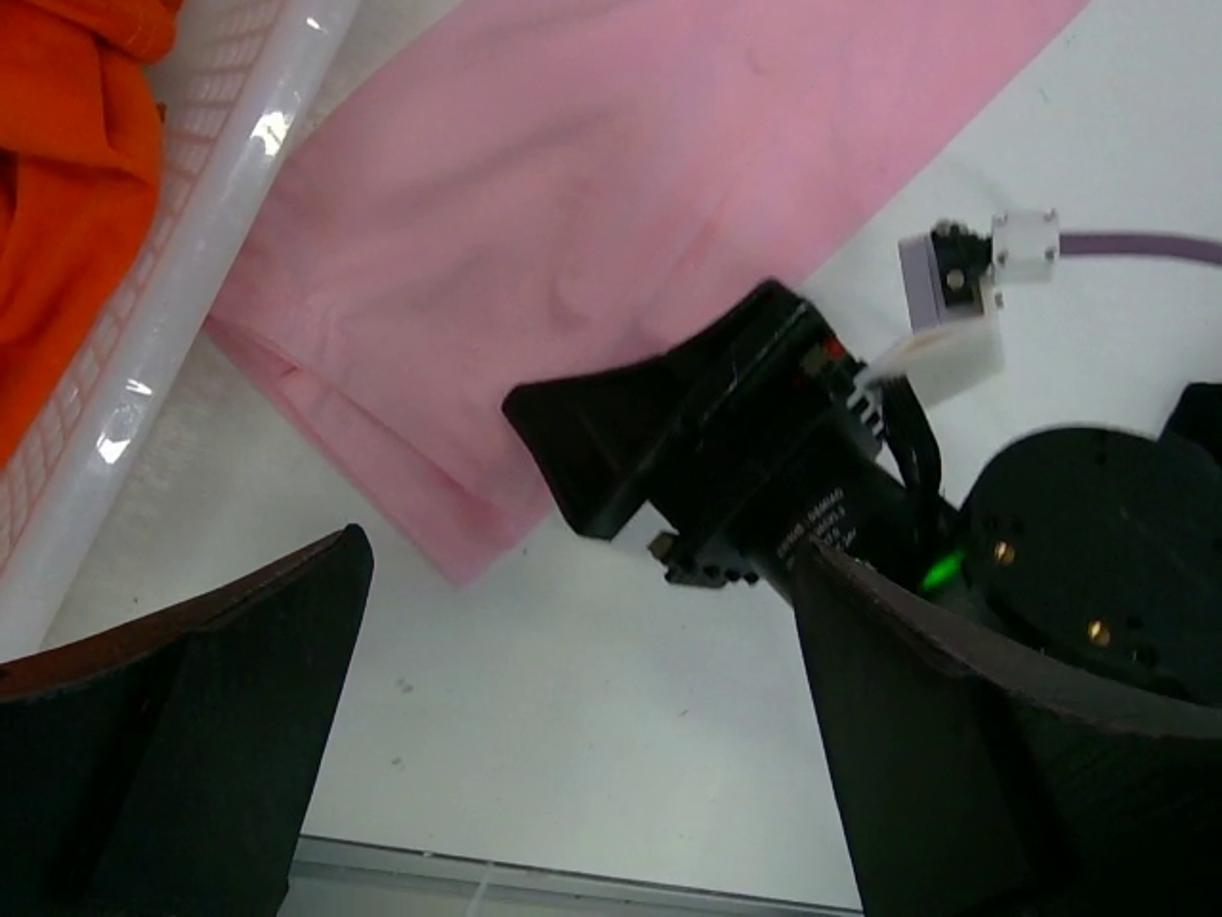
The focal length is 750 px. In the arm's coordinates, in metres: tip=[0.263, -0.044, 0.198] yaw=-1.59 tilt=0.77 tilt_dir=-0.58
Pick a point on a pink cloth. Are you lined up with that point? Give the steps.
Pink cloth: pixel (573, 230)
Spot straight below the gripper: (391, 403)
Offset right in the picture ≈ 0.082 m
Offset up in the picture ≈ 0.072 m
Picture right, in the arm's axes = (cos(yaw), sin(yaw)) = (cos(-1.59), sin(-1.59)) = (-0.019, -1.000)
Picture up, in the arm's axes = (-sin(yaw), cos(yaw)) = (1.000, -0.019)
Move = offset right × picture right + offset up × picture up = 0.082 × (-0.019, -1.000) + 0.072 × (1.000, -0.019) = (0.070, -0.083) m
Goal = tip + move = (0.263, -0.044) + (0.070, -0.083) = (0.333, -0.127) m
Length of the move = √(0.070² + (-0.083)²) = 0.109 m
Lined up (within 0.02 m)? 0.109 ≥ 0.02, so no
